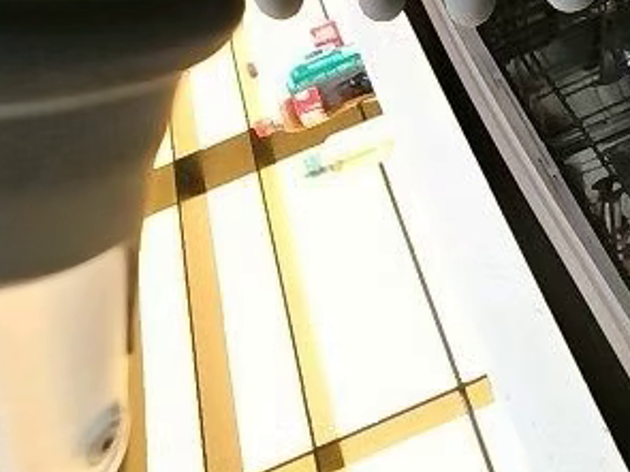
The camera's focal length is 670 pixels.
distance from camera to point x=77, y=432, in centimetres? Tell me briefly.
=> 8cm from the camera.
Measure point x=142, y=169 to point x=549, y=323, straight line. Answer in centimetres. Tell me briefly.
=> I'd say 22cm.
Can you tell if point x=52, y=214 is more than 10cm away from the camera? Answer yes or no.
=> no
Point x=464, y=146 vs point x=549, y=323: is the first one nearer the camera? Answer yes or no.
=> no
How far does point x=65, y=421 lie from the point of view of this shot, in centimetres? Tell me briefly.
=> The camera is 8cm from point x=65, y=421.
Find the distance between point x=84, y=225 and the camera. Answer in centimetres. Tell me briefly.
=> The camera is 7cm from point x=84, y=225.
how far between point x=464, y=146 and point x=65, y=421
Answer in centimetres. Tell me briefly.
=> 27cm
